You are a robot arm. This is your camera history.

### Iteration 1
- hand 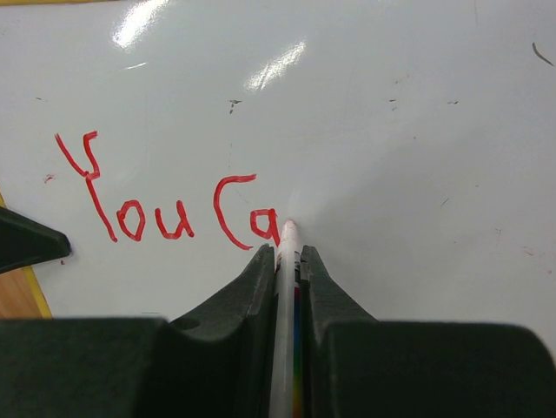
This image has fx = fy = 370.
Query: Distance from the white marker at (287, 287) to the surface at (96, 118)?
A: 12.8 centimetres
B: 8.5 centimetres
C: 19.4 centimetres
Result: A: 12.8 centimetres
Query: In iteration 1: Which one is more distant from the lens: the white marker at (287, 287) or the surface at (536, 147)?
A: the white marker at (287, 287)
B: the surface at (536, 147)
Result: B: the surface at (536, 147)

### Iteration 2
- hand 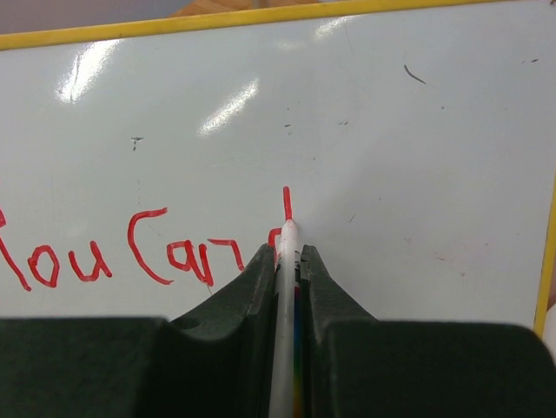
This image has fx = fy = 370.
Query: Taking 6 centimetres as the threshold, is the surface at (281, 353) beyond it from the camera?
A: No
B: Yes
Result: B: Yes

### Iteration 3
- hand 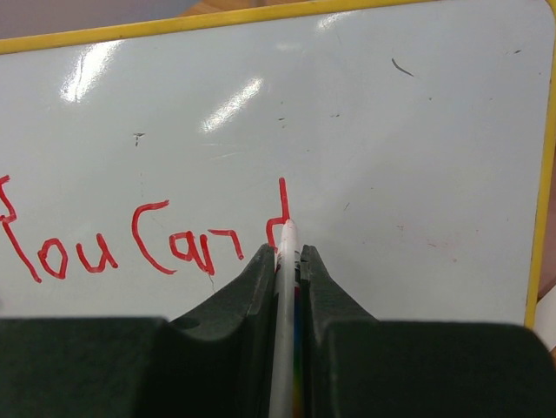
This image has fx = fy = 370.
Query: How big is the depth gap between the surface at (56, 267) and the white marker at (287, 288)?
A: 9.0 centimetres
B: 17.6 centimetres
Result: A: 9.0 centimetres
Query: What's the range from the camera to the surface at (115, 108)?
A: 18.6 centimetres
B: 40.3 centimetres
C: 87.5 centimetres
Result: A: 18.6 centimetres
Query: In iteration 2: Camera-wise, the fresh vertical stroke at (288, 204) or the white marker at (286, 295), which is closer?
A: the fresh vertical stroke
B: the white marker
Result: B: the white marker
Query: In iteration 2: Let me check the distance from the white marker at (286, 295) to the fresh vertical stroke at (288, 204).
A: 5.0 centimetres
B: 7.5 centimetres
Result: B: 7.5 centimetres

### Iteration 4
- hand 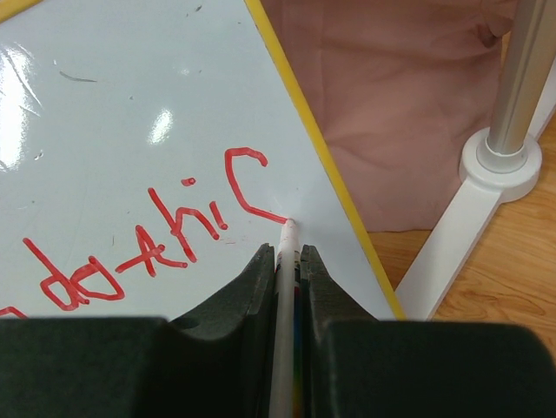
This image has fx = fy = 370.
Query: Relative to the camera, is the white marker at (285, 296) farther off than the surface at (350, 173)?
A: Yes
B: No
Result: B: No
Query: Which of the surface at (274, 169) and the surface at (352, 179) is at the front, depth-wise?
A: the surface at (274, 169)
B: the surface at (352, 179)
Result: A: the surface at (274, 169)
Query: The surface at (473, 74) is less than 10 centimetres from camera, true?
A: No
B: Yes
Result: A: No
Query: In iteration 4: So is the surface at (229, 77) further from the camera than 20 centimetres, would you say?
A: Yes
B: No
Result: B: No
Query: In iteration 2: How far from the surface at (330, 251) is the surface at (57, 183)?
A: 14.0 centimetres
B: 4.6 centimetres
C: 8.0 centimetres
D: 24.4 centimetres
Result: A: 14.0 centimetres
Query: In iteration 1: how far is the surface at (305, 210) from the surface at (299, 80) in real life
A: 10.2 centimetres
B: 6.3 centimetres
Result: B: 6.3 centimetres
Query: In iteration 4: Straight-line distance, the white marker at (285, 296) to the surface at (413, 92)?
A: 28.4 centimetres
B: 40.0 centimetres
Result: A: 28.4 centimetres
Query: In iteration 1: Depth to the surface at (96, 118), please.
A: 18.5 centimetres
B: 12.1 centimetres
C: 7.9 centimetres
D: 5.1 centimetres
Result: A: 18.5 centimetres
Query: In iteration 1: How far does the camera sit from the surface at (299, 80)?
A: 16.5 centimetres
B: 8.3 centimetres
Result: A: 16.5 centimetres
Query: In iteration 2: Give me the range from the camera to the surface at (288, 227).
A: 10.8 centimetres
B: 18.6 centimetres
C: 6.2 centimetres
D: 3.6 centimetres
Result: B: 18.6 centimetres
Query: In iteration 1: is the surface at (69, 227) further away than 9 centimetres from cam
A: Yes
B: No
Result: A: Yes
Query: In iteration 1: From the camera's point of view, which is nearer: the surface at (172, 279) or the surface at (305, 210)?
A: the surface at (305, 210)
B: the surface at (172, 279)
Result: A: the surface at (305, 210)
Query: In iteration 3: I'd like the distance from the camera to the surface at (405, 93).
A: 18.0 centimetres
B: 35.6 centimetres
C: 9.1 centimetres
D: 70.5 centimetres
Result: A: 18.0 centimetres
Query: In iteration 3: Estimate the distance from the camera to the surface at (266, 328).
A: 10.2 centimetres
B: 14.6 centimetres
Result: A: 10.2 centimetres
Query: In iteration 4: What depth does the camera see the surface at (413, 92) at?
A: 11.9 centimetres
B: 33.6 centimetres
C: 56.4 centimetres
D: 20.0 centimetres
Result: B: 33.6 centimetres
